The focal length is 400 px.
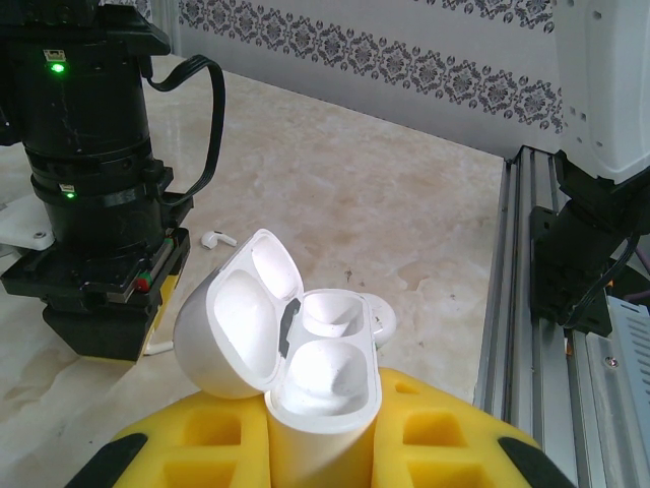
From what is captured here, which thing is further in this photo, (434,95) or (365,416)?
(434,95)

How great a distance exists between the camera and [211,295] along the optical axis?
0.069 meters

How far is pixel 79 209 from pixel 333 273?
22.8 centimetres

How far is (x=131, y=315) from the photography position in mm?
224

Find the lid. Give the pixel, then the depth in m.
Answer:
[236, 330], 0.073 m

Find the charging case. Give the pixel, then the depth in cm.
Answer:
(324,381), 7.8 cm

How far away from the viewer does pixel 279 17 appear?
72.5cm

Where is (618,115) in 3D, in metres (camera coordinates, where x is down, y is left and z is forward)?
(-0.092, -0.210, 0.276)

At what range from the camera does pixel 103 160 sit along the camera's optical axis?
0.603 ft

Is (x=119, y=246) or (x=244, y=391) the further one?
(x=119, y=246)

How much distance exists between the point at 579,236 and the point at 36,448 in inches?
18.48

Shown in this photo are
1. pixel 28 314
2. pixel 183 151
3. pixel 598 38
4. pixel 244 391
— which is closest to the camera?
pixel 244 391

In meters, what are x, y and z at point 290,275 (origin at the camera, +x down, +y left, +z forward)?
(0.008, 0.008, 0.112)

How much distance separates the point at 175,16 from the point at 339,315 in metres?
0.893

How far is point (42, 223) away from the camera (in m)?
0.229

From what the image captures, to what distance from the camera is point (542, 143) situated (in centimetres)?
66.7

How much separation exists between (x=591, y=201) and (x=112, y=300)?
393 millimetres

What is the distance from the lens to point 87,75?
0.164 meters

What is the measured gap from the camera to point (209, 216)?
413 millimetres
